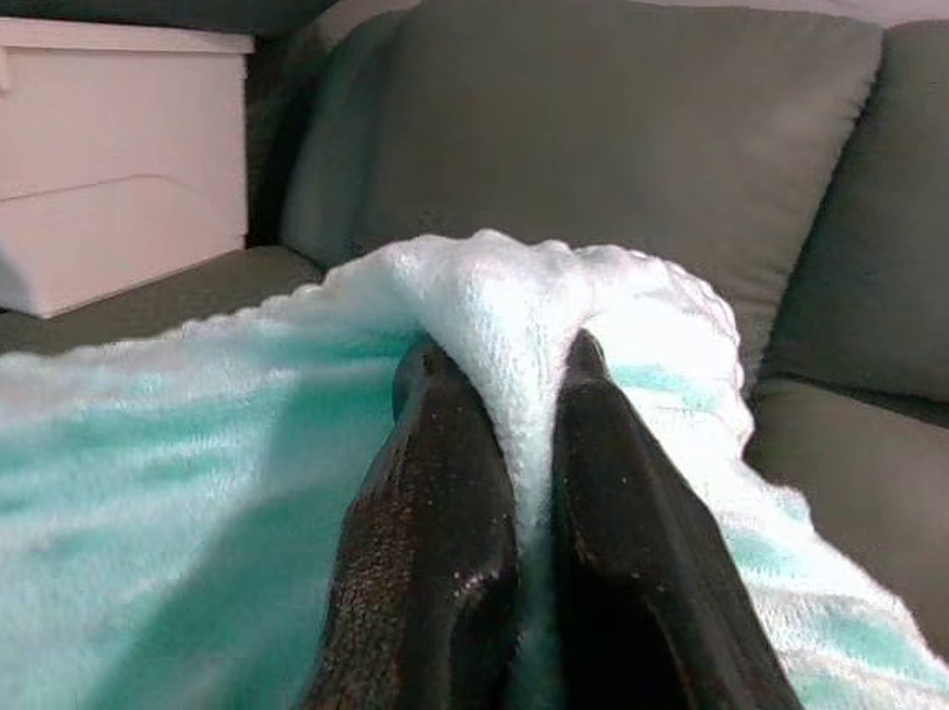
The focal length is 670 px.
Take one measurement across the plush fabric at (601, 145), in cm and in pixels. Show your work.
Physical span: about 51.3 cm
Opposite edges: (386, 83), (815, 207)
Span in pixels = sqrt((815 - 386)^2 + (207 - 83)^2) = 447 px
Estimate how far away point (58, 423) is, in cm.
10.9
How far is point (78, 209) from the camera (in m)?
0.71
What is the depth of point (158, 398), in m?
0.11
